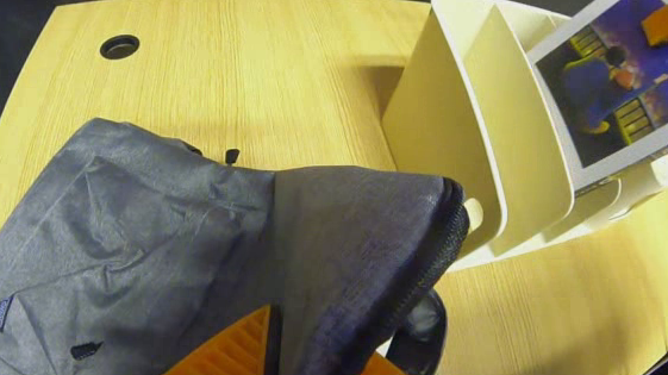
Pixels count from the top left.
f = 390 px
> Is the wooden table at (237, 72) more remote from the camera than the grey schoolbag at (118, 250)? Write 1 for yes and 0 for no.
1
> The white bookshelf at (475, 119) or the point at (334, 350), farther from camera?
The white bookshelf at (475, 119)
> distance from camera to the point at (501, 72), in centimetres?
35.8 cm
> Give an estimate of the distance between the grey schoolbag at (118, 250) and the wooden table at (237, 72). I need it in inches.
12.3 in
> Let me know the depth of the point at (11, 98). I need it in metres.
0.388 m
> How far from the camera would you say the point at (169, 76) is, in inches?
17.9 in
